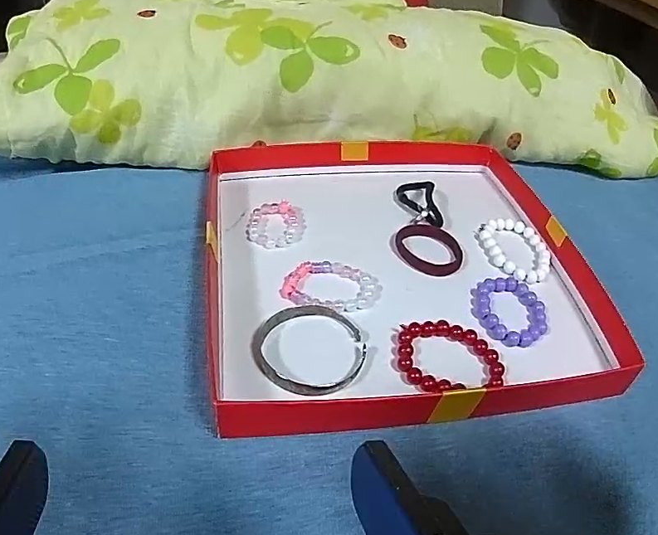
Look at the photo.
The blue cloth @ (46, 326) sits two hundred ninety-six millimetres from the camera.
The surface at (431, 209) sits three hundred ninety-three millimetres from the camera.
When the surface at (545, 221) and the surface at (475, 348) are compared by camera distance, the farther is the surface at (545, 221).
